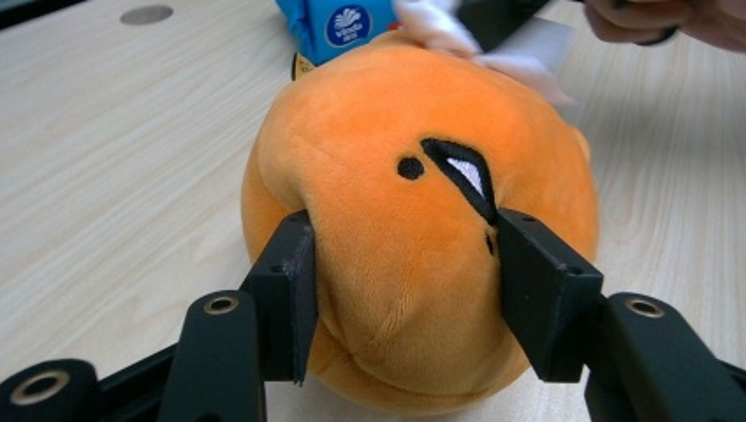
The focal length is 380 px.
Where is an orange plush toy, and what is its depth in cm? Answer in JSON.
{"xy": [407, 141], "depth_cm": 9.0}
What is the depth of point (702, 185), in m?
0.220
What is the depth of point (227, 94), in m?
0.285
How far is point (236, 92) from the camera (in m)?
0.286
